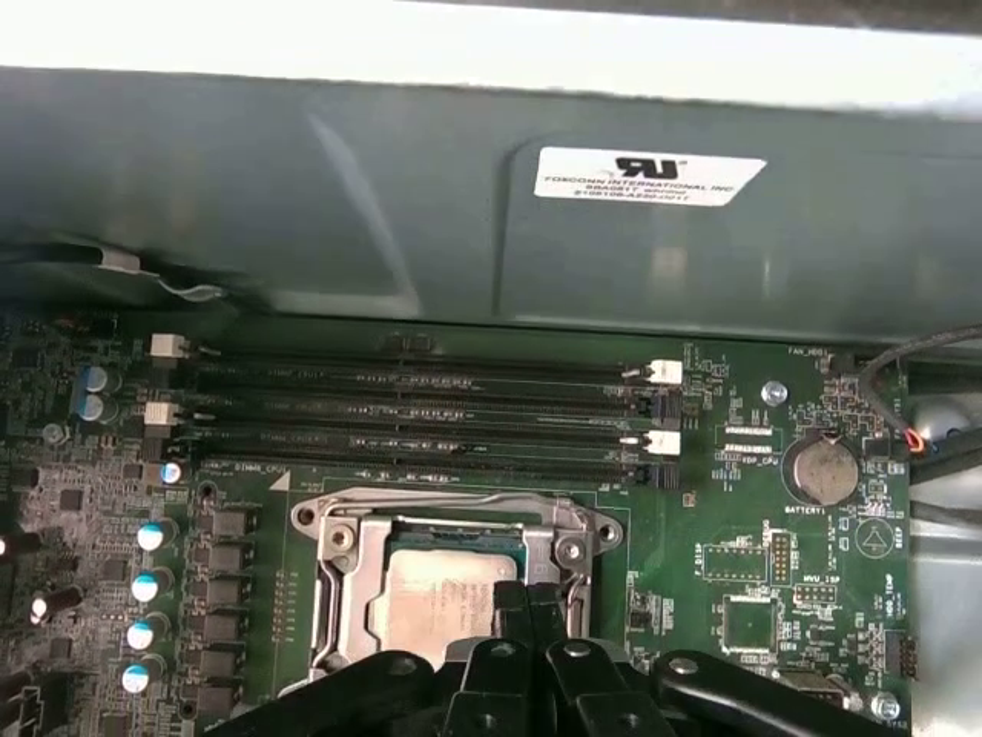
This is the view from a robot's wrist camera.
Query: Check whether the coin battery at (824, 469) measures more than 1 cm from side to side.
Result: yes
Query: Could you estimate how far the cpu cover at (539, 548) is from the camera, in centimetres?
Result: 18.2 cm
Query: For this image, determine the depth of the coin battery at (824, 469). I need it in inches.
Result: 7.3 in
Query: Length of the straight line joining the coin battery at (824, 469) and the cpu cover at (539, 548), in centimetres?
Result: 9.1 cm
